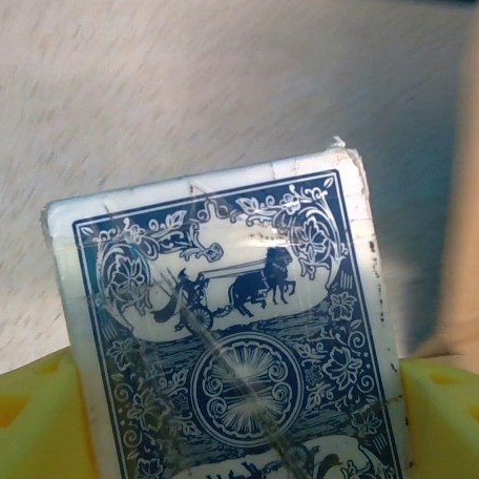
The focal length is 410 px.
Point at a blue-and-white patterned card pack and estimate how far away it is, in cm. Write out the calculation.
Position in the image: (231, 321)
Endpoints: (81, 372), (384, 304)
Apparent size = √((384 - 81)² + (372 - 304)²) = 311 px
True size ≈ 6.2 cm
Depth = focal length · true size / apparent size = 410 · 6.2 / 311 = 8.2 cm
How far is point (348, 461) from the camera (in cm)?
7.9
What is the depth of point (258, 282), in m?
0.080
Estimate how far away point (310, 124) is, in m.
0.300
